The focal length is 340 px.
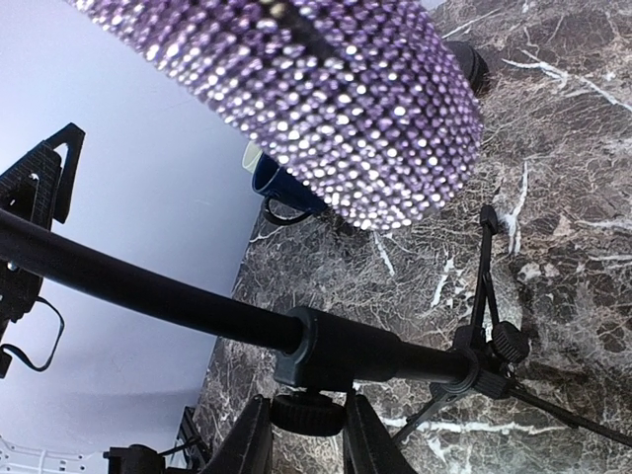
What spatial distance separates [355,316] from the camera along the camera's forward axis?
0.306 meters

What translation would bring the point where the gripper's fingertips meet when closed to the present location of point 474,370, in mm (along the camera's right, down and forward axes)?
(73, 6, 35)

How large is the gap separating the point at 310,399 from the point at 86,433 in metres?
0.652

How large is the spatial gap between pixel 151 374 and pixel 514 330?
1.981 ft

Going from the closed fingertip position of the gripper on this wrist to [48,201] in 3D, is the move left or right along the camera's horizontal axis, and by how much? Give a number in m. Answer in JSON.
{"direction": "left", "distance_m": 0.131}

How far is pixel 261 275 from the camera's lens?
1.669 feet

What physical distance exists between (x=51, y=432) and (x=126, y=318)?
0.942 feet

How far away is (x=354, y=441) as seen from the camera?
0.068m

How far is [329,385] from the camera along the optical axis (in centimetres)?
9.2

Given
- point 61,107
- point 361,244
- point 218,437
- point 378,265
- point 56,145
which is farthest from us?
point 61,107

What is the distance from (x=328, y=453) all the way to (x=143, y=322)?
428 millimetres

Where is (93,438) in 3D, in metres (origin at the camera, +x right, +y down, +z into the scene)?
(-0.406, 0.382, 0.477)

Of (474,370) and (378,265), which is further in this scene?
(378,265)

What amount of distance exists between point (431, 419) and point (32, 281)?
0.259 meters

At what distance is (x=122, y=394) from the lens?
51.8cm

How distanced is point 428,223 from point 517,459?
7.65 inches

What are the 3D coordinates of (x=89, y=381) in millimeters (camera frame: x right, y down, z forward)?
(-393, 259, 487)

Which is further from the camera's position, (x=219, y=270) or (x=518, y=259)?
(x=219, y=270)

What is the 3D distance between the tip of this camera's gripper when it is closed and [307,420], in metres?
0.011

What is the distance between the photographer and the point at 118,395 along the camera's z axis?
1.685 ft

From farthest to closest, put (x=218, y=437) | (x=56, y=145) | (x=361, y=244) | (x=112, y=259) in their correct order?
(x=218, y=437) → (x=361, y=244) → (x=56, y=145) → (x=112, y=259)

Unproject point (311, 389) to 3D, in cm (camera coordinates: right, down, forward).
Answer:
(0.1, 4.3, 9.0)

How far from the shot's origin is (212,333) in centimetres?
8.2

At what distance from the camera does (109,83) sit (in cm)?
51.5

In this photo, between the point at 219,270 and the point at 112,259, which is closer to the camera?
the point at 112,259

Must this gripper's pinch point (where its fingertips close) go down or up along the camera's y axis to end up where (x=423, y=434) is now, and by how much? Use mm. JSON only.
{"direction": "down", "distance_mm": 84}

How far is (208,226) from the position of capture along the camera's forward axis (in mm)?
621
